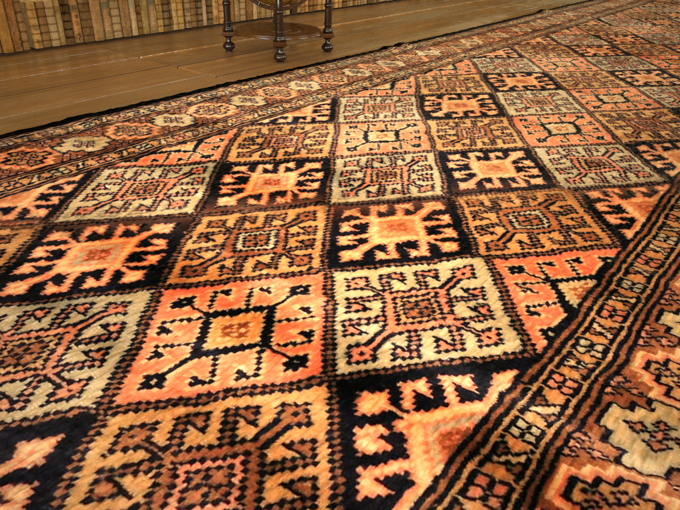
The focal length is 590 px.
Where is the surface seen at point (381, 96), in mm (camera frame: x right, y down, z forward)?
(357, -1464, 5066)

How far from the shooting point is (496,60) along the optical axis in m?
6.50

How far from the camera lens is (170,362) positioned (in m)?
2.03

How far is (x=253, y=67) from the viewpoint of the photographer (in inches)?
234

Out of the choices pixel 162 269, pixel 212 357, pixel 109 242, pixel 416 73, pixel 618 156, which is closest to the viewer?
pixel 212 357

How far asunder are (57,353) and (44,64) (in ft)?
15.6

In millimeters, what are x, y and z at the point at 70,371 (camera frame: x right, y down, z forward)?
(-902, 350, 1968)

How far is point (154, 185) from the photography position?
3.30 meters

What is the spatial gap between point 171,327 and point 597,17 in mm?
9866

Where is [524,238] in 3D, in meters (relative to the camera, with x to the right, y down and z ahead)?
(0.91, -0.14, 2.89)

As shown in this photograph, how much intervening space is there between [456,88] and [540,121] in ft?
3.47

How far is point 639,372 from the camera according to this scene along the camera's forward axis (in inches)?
81.1

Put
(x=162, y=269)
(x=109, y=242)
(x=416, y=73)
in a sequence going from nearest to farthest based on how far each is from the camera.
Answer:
(x=162, y=269)
(x=109, y=242)
(x=416, y=73)

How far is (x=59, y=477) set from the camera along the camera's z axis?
63.0 inches

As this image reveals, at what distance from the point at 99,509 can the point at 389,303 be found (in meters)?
1.28

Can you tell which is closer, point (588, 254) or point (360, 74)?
point (588, 254)

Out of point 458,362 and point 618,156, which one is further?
point 618,156

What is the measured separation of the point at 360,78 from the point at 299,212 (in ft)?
9.79

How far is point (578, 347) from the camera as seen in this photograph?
7.13 feet

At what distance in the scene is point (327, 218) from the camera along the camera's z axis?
3014 millimetres

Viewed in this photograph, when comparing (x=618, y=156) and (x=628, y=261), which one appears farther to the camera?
(x=618, y=156)

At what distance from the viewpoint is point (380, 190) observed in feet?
11.0

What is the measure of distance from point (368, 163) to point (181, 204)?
1.22 metres
